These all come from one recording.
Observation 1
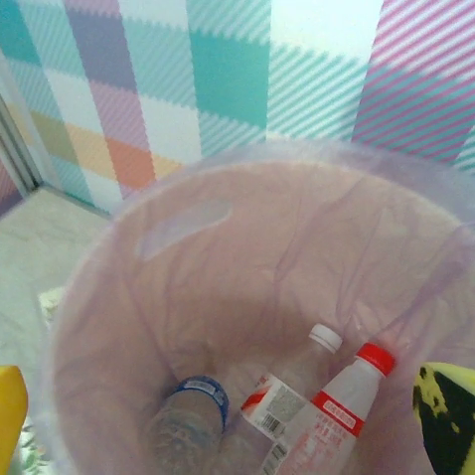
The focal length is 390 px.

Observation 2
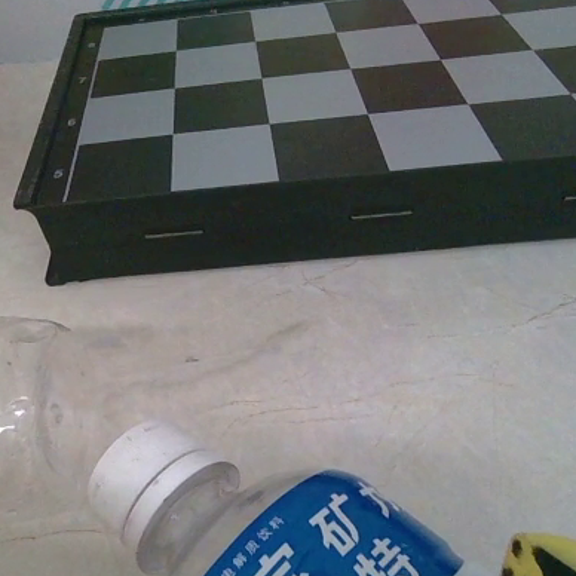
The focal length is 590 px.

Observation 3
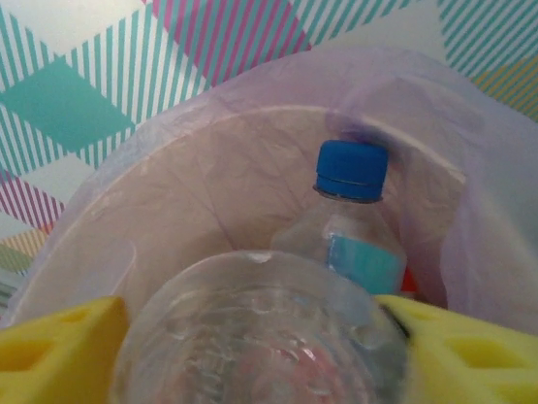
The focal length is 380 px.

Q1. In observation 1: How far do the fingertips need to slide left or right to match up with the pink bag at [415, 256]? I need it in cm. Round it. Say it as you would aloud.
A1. Right by fourteen centimetres.

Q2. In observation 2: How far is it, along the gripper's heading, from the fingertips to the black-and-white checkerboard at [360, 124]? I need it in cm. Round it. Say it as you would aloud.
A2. Eighteen centimetres.

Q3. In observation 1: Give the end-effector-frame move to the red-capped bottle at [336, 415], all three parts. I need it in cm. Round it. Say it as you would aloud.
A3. Right by ten centimetres, down by twenty centimetres, forward by sixteen centimetres.

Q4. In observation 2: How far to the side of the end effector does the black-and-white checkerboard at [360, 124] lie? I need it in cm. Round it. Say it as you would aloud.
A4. Right by six centimetres.

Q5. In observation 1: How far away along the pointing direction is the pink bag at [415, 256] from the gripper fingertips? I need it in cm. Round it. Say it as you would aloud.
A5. Seventeen centimetres.

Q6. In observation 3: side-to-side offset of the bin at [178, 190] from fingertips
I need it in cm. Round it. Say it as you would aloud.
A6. Left by four centimetres.

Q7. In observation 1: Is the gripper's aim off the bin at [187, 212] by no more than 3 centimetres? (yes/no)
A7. No.

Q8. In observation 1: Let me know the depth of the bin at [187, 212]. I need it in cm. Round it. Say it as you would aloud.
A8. Thirty centimetres.

